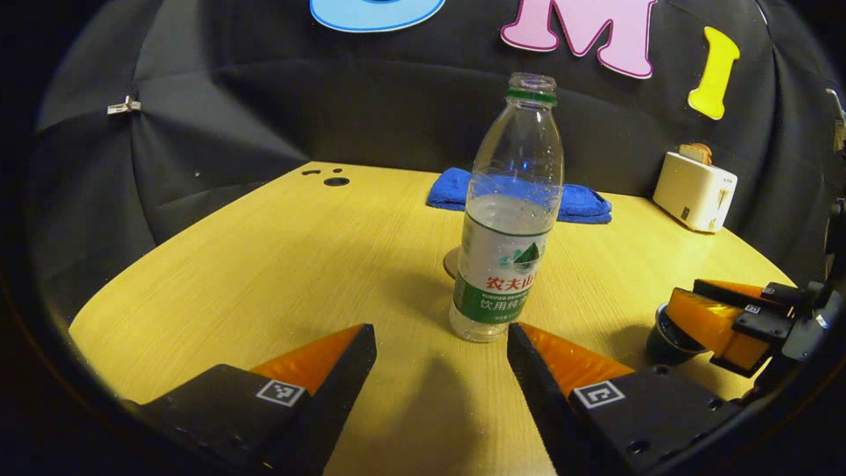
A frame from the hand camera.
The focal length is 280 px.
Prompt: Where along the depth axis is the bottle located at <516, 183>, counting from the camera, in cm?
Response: 14.9 centimeters

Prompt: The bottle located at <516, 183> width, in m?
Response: 0.056 meters

